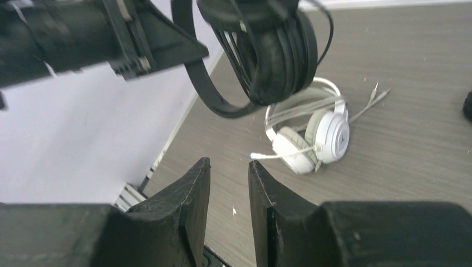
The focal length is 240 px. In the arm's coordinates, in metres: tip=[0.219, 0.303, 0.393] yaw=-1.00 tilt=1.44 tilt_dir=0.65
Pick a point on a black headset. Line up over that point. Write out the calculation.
Black headset: at (271, 49)
Where the gripper would land: (336, 241)
Gap right in the image ≈ 0.042 m (measured parallel to the ground, though from here the point appears left of the landing spot)
Gap up in the image ≈ 0.061 m
Image right, in the arm's axes = (cos(yaw), sin(yaw)) = (cos(-1.00), sin(-1.00)) = (0.540, -0.841)
Image up, in the arm's axes = (-sin(yaw), cos(yaw)) = (0.841, 0.540)
Move = gap right × image right + gap up × image up = 0.042 × (0.540, -0.841) + 0.061 × (0.841, 0.540) = (0.074, -0.002) m
Target = tip + move = (0.219, 0.303) + (0.074, -0.002) = (0.293, 0.301) m
Length of the move = √(0.074² + (-0.002)²) = 0.074 m
Lined up before the move (within 0.02 m)? 0.074 ≥ 0.02, so no
